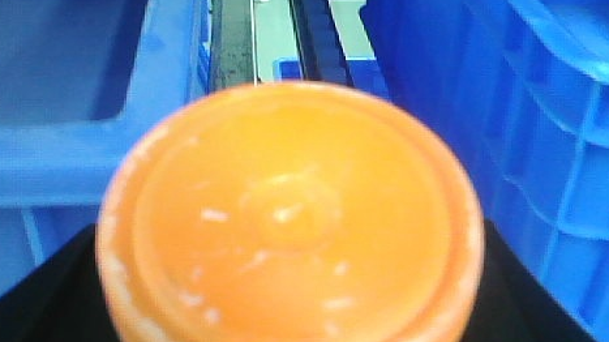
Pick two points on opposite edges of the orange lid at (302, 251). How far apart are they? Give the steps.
Real span ≈ 4.9 cm
Edge pixels: (97, 251), (483, 251)
Span in the image = 483 − 97 = 386 px
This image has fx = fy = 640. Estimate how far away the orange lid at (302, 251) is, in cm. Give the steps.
Depth = focal length × real span ÷ span in the image = 640 × 4.9 ÷ 386 = 8.1 cm
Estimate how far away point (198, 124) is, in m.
0.094
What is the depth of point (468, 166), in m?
0.353
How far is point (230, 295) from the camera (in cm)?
7.6
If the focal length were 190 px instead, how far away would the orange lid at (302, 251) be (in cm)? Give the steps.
Depth = focal length × real span ÷ span in the image = 190 × 4.9 ÷ 386 = 2.4 cm
